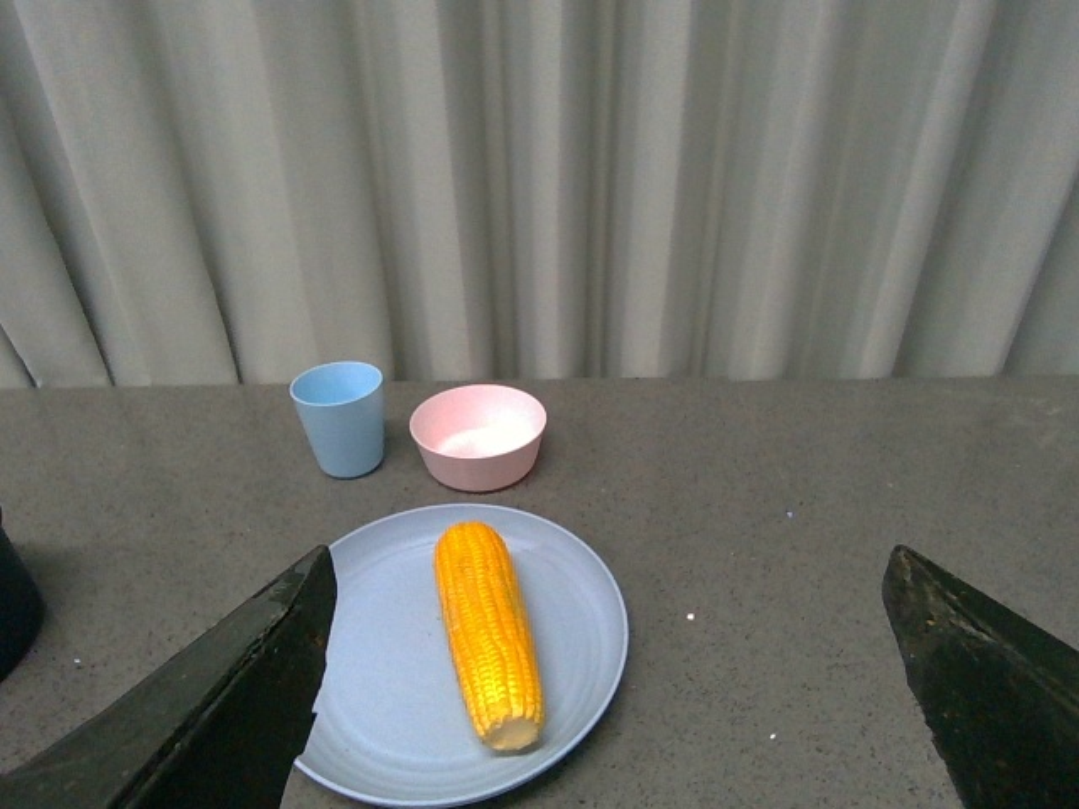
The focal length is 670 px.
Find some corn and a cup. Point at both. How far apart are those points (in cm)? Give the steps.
Corn: at (484, 616), depth ≈ 38.7 cm
Cup: at (339, 425), depth ≈ 55.3 cm
Offset in the image plane ≈ 17.1 cm
Depth offset = 55.3 - 38.7 = 16.6 cm
Distance = √(offset in the image plane² + depth offset²) = √(17.1² + 16.6²) = 23.8 cm
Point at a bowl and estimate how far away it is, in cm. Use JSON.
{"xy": [477, 433], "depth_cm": 63.9}
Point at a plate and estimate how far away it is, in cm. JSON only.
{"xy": [391, 742], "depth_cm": 36.7}
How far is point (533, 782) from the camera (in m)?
0.348
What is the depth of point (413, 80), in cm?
60.3
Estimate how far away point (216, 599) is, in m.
0.469
